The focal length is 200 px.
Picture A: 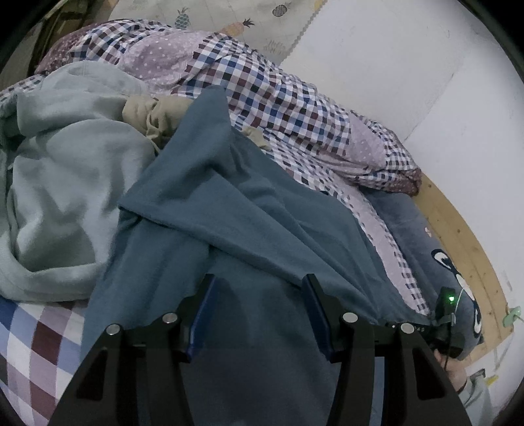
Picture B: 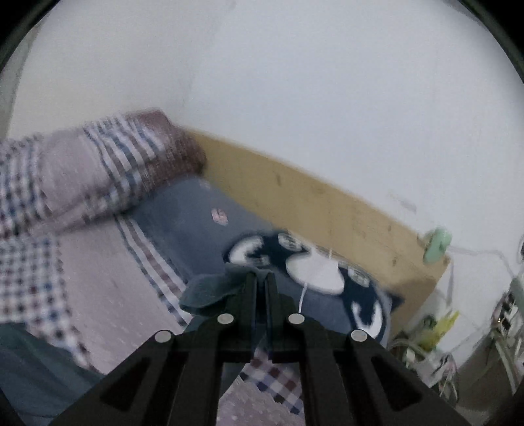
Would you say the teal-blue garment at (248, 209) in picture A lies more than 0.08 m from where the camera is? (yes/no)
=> Yes
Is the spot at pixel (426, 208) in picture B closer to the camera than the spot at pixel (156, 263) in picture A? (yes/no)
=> No
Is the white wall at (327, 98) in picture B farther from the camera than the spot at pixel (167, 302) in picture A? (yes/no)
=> Yes
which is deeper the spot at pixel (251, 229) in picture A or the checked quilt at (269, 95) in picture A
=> The checked quilt at (269, 95) in picture A
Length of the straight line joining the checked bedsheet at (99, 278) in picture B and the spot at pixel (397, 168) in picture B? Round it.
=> 0.97 m
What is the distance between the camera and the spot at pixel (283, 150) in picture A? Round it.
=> 0.60 m
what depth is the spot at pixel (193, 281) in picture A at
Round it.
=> 0.12 m
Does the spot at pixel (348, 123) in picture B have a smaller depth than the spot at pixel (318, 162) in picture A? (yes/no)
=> Yes
